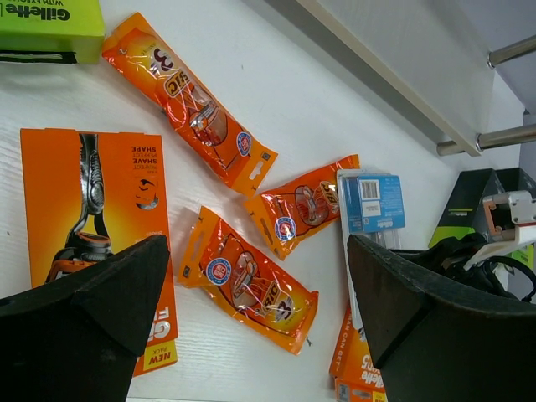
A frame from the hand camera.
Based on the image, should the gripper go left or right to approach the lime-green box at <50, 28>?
left

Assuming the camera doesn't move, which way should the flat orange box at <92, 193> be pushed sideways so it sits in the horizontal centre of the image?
right

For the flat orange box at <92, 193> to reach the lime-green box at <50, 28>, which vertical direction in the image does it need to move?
up

